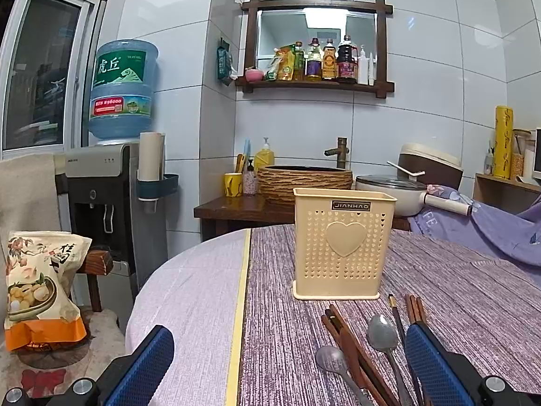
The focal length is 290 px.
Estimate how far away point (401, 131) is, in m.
1.28
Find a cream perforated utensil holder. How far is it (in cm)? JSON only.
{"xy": [341, 226], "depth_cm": 38.6}
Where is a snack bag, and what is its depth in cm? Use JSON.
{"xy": [45, 262], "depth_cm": 39.7}
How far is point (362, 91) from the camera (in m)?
1.25
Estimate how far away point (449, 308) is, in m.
0.39
